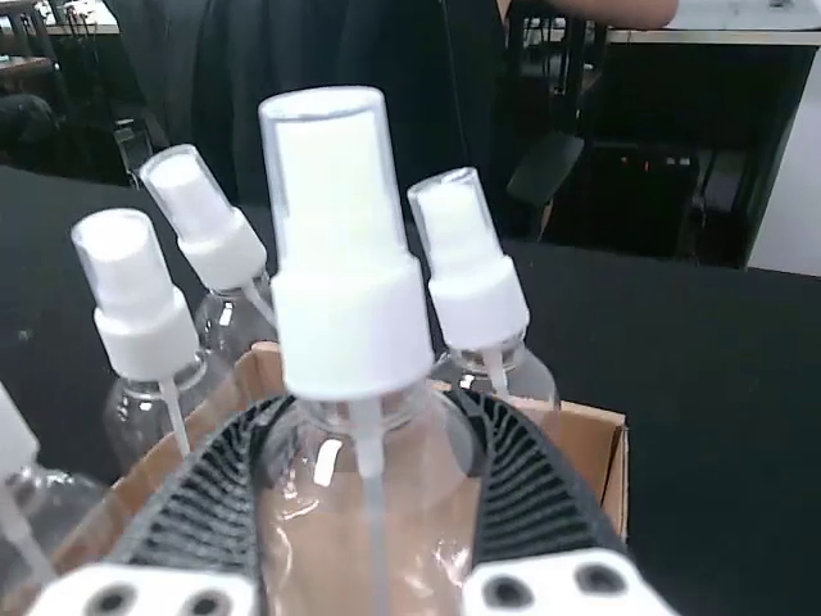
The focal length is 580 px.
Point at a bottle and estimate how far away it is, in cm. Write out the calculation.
Position in the image: (221, 244)
Opposite edges: (178, 146), (251, 344)
Apparent size = sqrt((251 - 178)^2 + (344 - 146)^2) = 211 px
Real size ≈ 6.2 cm
Depth = focal length * real size / apparent size = 580 * 6.2 / 211 = 17.0 cm
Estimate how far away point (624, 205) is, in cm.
155.5
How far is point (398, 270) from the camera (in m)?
0.093
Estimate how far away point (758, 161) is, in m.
1.408
